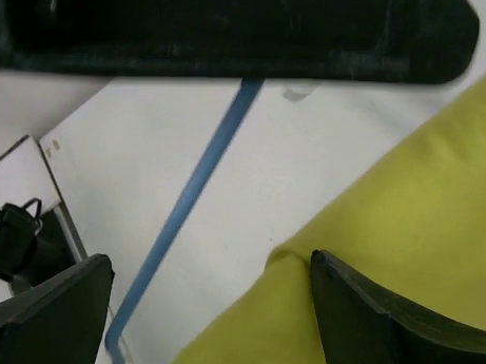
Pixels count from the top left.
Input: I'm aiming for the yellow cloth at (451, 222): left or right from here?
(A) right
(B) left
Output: (A)
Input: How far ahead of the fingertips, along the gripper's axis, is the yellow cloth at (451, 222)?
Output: 0.9 centimeters
